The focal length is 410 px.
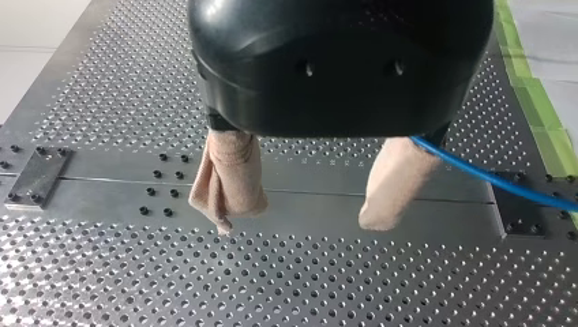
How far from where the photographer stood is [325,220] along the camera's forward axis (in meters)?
0.52

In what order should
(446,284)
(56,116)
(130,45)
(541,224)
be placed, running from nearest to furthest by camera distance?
(446,284), (541,224), (56,116), (130,45)

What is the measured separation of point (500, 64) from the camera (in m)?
0.72

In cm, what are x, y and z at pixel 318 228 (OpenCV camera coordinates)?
(3.0, 6.4, 51.0)

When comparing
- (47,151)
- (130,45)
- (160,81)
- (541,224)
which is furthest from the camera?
(130,45)

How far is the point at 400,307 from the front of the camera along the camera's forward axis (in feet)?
1.48

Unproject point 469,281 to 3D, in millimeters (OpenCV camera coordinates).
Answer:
(198, 118, 469)

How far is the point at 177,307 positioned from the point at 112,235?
0.425ft

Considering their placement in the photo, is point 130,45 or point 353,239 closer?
point 353,239

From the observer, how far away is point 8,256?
1.582 ft

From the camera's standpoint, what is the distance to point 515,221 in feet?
1.69

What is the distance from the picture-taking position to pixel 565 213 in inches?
20.71

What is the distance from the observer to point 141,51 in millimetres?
735

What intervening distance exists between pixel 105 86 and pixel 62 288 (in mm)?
347

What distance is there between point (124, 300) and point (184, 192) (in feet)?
0.49

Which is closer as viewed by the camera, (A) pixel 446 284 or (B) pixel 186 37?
(A) pixel 446 284

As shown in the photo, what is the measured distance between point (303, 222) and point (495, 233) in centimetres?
23.5

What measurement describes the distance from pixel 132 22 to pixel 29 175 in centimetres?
37.9

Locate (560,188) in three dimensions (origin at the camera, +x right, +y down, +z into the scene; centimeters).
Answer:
(35.4, 1.6, 55.0)

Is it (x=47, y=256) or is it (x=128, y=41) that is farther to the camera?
(x=128, y=41)

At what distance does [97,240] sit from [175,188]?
0.362 feet

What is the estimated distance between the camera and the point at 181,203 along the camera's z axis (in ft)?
1.74

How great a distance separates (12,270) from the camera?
1.547 ft
